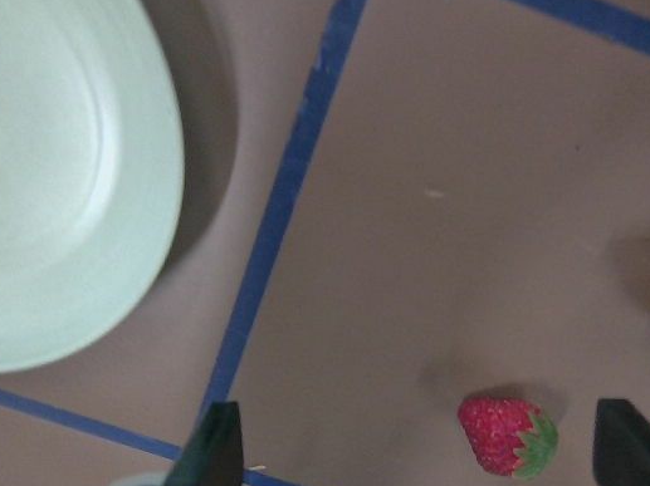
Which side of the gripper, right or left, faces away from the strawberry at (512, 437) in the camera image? Left
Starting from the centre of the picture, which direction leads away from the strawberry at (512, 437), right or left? Left
